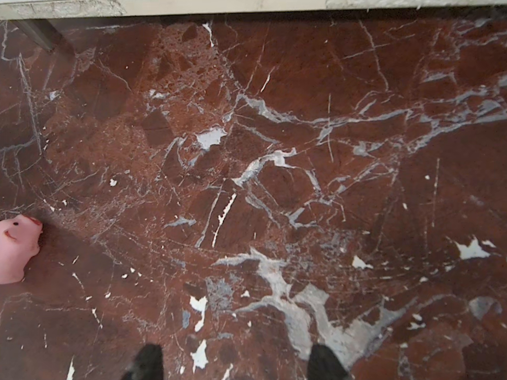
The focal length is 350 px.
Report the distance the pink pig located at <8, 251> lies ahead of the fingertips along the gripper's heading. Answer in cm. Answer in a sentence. The fingertips would draw level with the pink pig located at <8, 251> after a forward move of 11.9 cm.
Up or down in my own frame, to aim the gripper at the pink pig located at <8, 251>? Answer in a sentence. In the gripper's own frame, pointing straight at the pink pig located at <8, 251> requires the gripper to move down.
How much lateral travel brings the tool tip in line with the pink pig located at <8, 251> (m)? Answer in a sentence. The horizontal offset in the image from the tool tip to the pink pig located at <8, 251> is 0.149 m to the left.
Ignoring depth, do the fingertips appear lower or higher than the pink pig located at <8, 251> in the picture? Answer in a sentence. The fingertips are lower in the picture.
